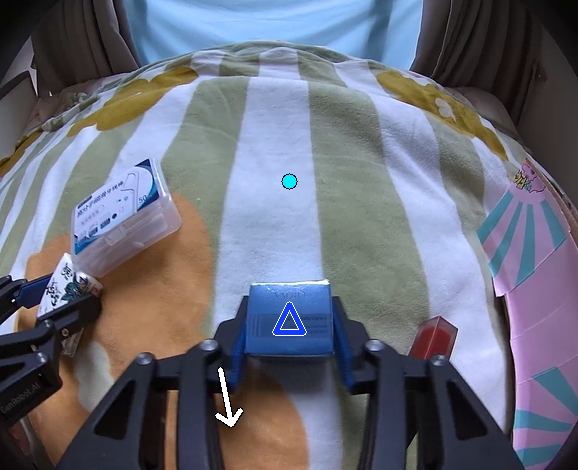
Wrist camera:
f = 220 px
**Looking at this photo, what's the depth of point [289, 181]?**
16.1 cm

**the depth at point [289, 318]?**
9.1 cm

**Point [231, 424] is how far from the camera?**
8.2 cm

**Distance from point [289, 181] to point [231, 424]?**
16.2 cm

